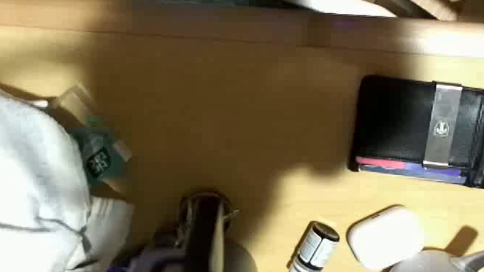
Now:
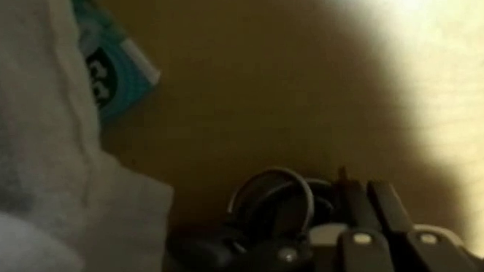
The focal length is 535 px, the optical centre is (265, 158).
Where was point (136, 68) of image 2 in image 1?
[119, 154]
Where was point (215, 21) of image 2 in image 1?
[156, 130]
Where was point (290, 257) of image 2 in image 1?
on the gripper
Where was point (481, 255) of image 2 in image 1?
[296, 242]
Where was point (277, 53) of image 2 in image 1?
[185, 144]
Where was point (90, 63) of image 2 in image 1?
[98, 153]
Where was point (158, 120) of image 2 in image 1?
[132, 173]
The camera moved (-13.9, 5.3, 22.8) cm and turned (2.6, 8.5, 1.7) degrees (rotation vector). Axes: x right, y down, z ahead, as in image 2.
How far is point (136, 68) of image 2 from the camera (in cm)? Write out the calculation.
Same point in image 1: (119, 154)
Lens distortion: small
Without the rotation = (119, 154) rotated by (-2.6, -8.5, -1.7) degrees = (30, 185)
Disparity in y = 185 - 68 = 117 px
Pixels from centre = 185 - 158 = 27 px
Depth = (focal length * move down - pixels from centre * move ahead) / disparity = (535 * 5.3 - 27 * 22.8) / 117 = (2835.5 - 615.6) / 117 = 2219.9 / 117 = 19.0 cm
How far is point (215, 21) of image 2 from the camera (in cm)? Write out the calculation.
Same point in image 1: (156, 130)
Lens distortion: small
Without the rotation = (156, 130) rotated by (-2.6, -8.5, -1.7) degrees = (70, 158)
Disparity in x = 70 - 215 = -145 px
Pixels from centre = 70 - 265 = -195 px
Depth = (focal length * move right - pixels from centre * move ahead) / disparity = (535 * (-13.9) - (-195) * 22.8) / (-145) = (-7436.5 - (-4446)) / (-145) = -2990.5 / (-145) = 20.6 cm
